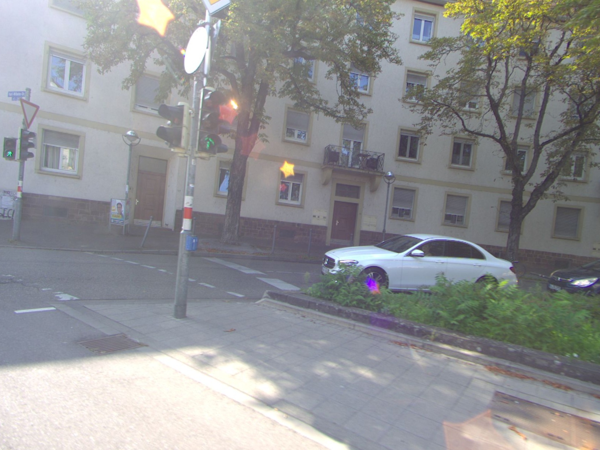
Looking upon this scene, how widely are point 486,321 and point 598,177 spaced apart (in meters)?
19.5

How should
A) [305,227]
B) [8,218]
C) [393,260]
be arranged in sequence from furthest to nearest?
[305,227], [8,218], [393,260]

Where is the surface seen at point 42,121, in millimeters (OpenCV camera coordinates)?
(-9769, -3767, 14559)

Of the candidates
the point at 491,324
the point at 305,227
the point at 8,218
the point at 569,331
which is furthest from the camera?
the point at 305,227

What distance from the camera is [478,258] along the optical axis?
8.77 metres

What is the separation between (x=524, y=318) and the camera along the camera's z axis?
14.7 ft

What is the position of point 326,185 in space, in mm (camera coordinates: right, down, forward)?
(1383, -1964, 19185)

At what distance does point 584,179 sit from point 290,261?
17289 mm

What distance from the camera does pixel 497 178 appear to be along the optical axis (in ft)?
65.4

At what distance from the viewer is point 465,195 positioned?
65.5 ft

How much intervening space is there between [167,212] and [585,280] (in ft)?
51.8

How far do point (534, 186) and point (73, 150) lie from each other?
22.4 meters

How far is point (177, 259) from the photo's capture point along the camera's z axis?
10.6 m

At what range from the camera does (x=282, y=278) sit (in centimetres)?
898

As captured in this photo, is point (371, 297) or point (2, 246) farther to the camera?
point (2, 246)

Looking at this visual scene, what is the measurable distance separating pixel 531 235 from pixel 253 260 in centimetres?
1600

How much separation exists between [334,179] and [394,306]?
14.2m

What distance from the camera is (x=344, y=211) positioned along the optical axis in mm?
19666

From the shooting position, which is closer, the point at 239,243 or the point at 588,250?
the point at 239,243

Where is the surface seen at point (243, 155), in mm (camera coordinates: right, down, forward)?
(-2141, -2528, 14194)

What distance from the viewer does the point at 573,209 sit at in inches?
769

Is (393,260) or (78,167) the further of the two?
(78,167)

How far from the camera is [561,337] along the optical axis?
14.7 ft
